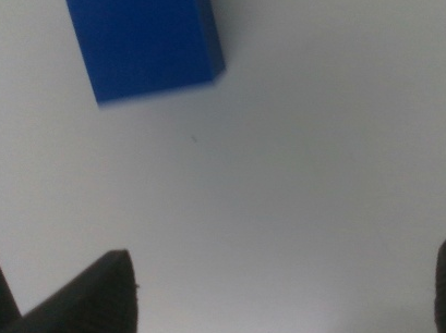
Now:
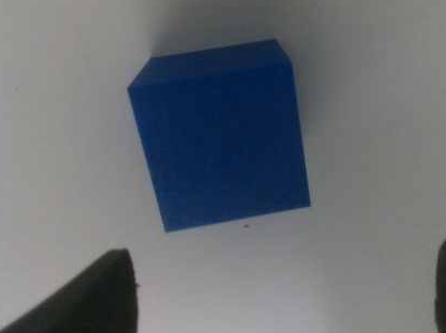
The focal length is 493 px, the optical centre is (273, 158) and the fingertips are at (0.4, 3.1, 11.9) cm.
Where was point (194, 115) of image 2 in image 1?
[112, 1]
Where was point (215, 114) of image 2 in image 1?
[128, 1]
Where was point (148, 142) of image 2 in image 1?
[78, 21]
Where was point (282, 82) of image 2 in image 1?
out of view
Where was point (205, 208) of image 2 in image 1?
[126, 79]
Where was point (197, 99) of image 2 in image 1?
out of view
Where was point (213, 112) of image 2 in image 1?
out of view
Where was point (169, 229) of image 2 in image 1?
[100, 99]
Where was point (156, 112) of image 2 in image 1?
out of view
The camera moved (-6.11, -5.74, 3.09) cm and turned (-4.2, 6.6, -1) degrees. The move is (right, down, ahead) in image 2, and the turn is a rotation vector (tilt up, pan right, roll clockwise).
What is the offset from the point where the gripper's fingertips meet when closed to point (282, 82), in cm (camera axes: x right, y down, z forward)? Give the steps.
In image 1: out of view, so can't triangulate
Estimated depth ≈ 14.7 cm
Right of the camera = (x - centre x) × depth / focal length = (282 - 273) × 14.7 / 493 = 0.3 cm
Down from the camera = (y - centre y) × depth / focal length = (82 - 158) × 14.7 / 493 = -2.3 cm
Offset = (right, down, depth) - fingertips = (0.3, -2.3, 14.7) - (0.4, 3.1, 11.9) = (-0.1, -5.4, 2.8) cm
Is that point where the fingertips would close? no
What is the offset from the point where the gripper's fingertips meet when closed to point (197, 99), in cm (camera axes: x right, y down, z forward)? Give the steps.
In image 1: out of view, so can't triangulate
Estimated depth ≈ 14.6 cm
Right of the camera = (x - centre x) × depth / focal length = (197 - 273) × 14.6 / 493 = -2.3 cm
Down from the camera = (y - centre y) × depth / focal length = (99 - 158) × 14.6 / 493 = -1.7 cm
Offset = (right, down, depth) - fingertips = (-2.3, -1.7, 14.6) - (0.4, 3.1, 11.9) = (-2.7, -4.8, 2.7) cm
Is that point where the fingertips would close? no
